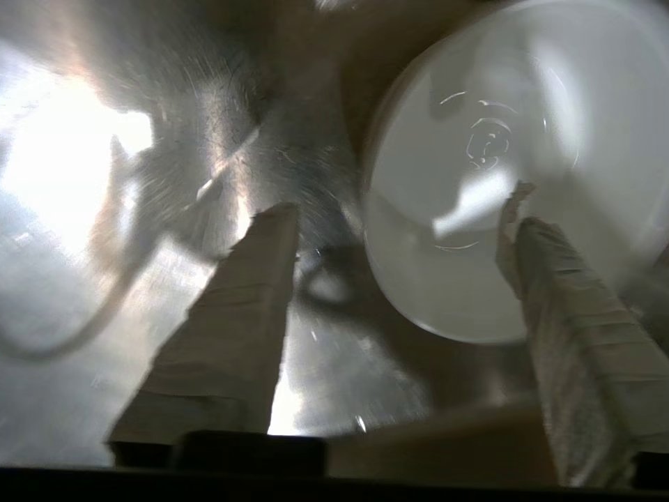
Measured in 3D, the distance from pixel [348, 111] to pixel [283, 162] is 0.031 m.
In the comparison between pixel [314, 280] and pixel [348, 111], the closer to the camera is pixel [348, 111].
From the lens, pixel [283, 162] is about 0.176 m away.
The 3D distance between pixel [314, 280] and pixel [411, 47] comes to 0.103 m.
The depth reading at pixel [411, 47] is 0.164 m.
